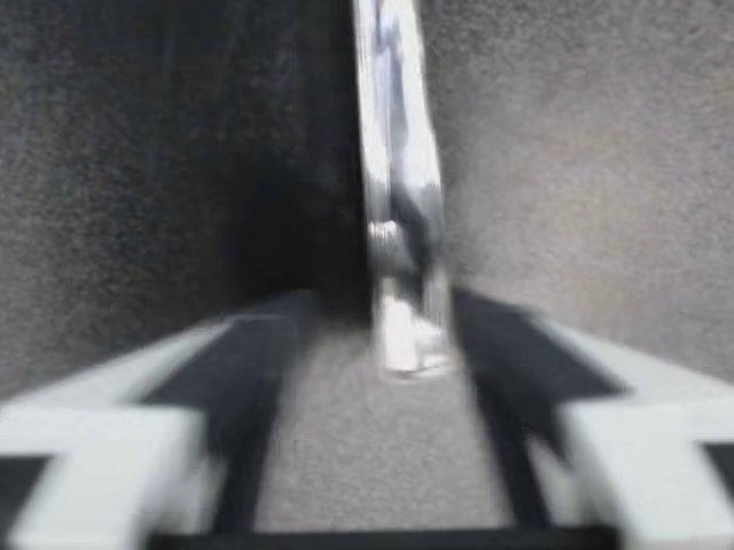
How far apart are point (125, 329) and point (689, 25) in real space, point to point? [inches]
5.6 in
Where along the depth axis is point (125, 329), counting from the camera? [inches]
6.4 in
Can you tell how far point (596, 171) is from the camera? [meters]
0.168 m
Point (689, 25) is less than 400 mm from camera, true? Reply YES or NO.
YES
